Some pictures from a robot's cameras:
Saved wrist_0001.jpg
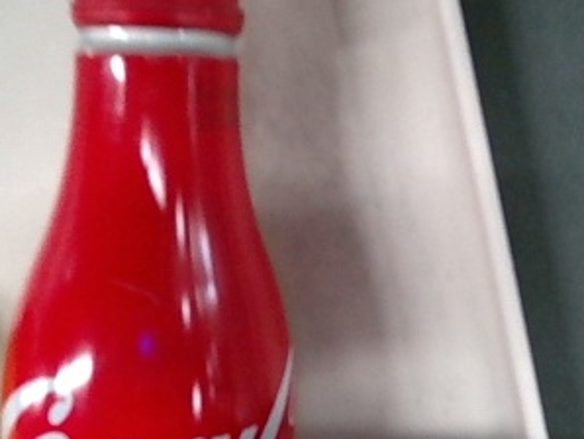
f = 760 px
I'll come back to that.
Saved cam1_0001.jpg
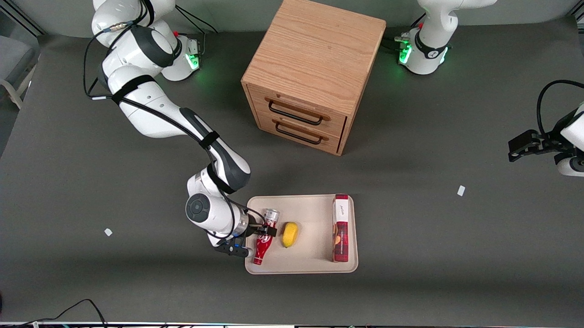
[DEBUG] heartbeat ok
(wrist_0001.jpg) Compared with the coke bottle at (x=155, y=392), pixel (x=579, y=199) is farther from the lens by 2.7 centimetres.
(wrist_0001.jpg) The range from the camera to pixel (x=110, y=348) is 11.7 centimetres.
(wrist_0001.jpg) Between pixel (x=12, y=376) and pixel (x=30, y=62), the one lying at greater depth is pixel (x=30, y=62).
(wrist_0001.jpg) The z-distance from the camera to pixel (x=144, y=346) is 11.7 centimetres.
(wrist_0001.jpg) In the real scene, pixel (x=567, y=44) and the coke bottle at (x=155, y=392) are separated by 9.7 centimetres, point to point.
